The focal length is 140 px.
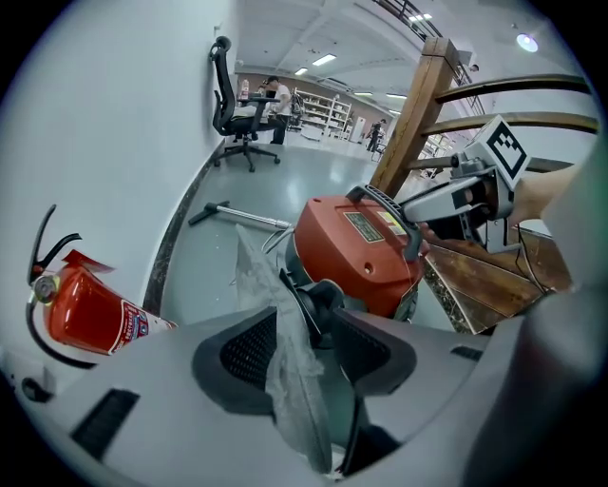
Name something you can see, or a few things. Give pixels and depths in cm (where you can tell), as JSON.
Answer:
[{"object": "black clip", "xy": [318, 299], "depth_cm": 14.8}, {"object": "clear plastic bag", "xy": [284, 361]}]

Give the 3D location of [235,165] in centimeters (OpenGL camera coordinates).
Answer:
(-67.4, 74.1, -123.7)

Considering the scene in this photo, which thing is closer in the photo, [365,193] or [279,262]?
[365,193]

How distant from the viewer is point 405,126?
57.9 centimetres

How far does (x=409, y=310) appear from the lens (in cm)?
19.4

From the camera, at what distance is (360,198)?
0.232 m

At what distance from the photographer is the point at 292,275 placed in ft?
0.774

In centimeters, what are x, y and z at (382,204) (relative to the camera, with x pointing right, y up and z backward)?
(10.7, 5.1, -17.8)

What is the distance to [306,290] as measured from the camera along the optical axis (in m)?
0.158

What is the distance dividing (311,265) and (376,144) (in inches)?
223.76

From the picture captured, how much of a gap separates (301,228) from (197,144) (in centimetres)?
119.3

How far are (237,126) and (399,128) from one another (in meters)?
1.170

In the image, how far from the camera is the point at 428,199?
0.411 feet

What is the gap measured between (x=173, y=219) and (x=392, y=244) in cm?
83.3

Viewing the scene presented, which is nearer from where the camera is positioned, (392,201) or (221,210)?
(392,201)

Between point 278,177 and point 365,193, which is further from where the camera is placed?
point 278,177

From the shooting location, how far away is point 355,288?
5.69 inches

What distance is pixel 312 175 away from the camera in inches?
55.35
